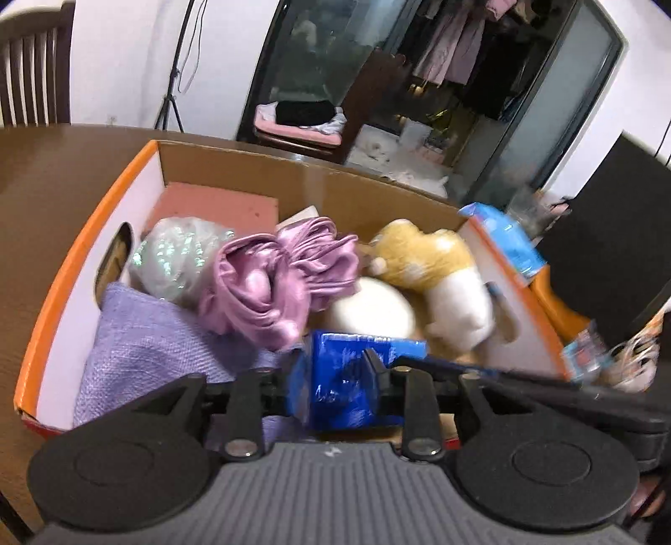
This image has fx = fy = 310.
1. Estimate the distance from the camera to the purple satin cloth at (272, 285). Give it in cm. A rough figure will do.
15 centimeters.
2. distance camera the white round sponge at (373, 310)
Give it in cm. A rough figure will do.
21 centimeters.
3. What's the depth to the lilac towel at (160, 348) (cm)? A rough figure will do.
13 centimeters.
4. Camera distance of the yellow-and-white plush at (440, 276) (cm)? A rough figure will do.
27 centimeters.
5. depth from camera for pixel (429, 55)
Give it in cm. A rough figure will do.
227 centimeters.
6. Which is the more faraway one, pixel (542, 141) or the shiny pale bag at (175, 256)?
Pixel (542, 141).
